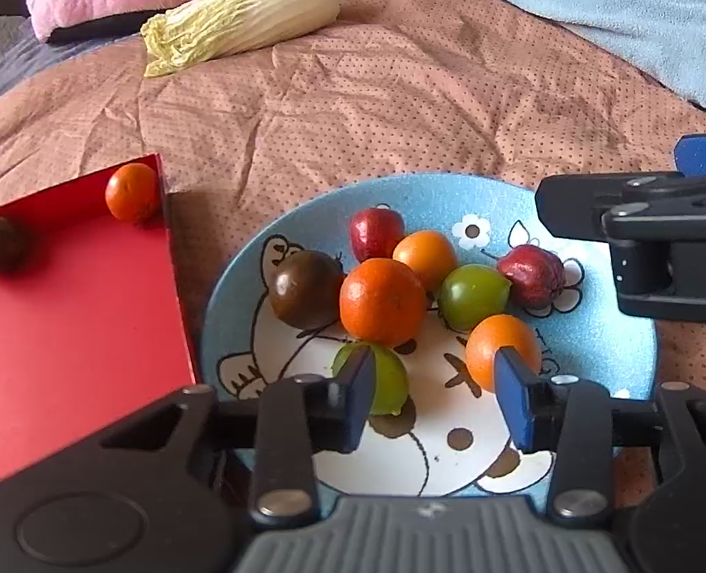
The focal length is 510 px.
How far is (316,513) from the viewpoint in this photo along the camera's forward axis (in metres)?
0.064

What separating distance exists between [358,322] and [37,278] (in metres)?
0.220

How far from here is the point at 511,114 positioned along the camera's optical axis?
34.8 centimetres

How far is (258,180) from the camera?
33.1cm

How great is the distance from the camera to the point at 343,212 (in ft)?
0.931

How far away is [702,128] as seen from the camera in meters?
0.320

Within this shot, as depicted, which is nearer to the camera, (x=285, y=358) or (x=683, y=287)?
(x=683, y=287)

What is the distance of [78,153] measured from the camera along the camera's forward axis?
0.371 m

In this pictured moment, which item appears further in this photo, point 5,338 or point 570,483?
point 5,338

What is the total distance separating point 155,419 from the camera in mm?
91

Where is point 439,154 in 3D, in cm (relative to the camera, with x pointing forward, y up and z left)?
(31.4, 8.5, -5.5)

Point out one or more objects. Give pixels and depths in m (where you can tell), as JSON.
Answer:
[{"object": "blue plate", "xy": [628, 325]}, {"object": "red tray", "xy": [19, 360], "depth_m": 0.242}, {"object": "green fruit", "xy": [385, 381]}]

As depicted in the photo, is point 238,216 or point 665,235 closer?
point 665,235

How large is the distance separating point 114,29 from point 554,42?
515mm

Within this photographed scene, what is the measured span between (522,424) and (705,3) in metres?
0.450

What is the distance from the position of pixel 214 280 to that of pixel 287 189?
0.274 feet

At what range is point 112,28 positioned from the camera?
1.697ft

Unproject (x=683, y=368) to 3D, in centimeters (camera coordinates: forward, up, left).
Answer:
(19.3, -4.2, -14.8)
